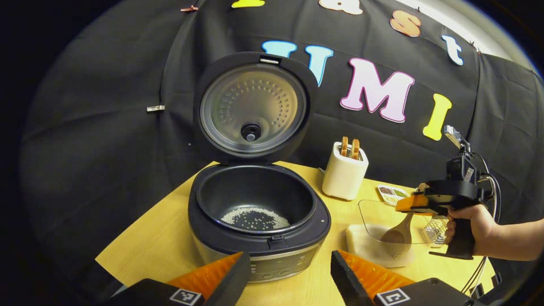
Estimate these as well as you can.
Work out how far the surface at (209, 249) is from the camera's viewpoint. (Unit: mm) It's roughly 189 millimetres from the lens.
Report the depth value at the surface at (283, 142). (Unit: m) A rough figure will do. About 0.39 metres from the camera.
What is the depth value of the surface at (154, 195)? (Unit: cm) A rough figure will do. Maybe 81 centimetres.
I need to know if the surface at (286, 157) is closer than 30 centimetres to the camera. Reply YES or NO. NO
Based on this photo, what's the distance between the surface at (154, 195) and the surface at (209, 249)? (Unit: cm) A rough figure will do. approx 84 centimetres
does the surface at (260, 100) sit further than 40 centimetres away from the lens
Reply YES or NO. NO
